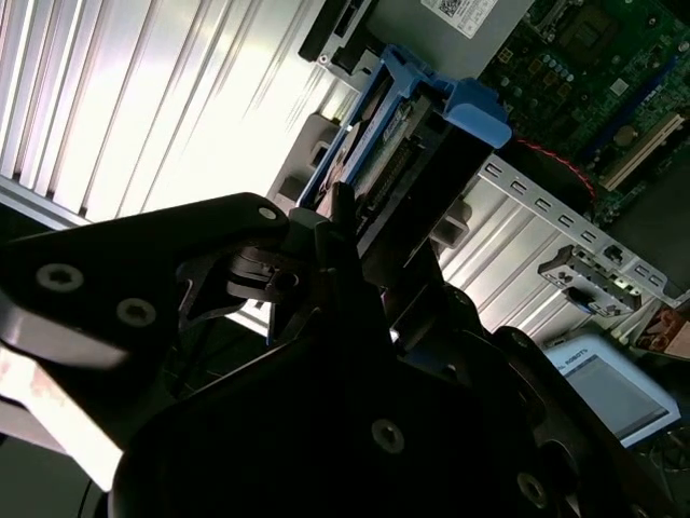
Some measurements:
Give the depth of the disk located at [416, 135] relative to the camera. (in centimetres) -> 12.7
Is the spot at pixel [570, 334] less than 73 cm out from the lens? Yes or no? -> yes
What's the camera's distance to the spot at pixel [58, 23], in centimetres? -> 40.2
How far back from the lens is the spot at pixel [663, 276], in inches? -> 12.2
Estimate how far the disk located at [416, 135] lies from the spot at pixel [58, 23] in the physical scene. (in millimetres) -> 443
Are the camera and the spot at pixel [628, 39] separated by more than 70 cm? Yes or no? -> no
